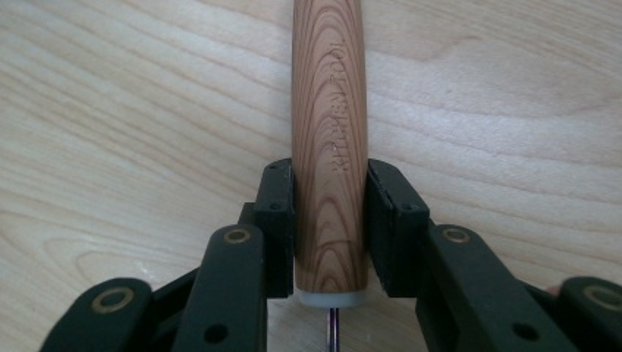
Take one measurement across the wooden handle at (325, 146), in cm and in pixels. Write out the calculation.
Actual span ≈ 2.1 cm
Endpoints: (292, 146), (366, 146)
Span in pixels = 366 - 292 = 74 px
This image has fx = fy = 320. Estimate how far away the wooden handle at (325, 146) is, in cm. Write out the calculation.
Depth = focal length * actual span / span in pixels = 320 * 2.1 / 74 = 9.1 cm
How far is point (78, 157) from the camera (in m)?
0.125
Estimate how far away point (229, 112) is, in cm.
11.7
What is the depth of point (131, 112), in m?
0.122
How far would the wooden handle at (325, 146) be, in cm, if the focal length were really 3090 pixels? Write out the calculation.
Depth = focal length * actual span / span in pixels = 3090 * 2.1 / 74 = 87.7 cm
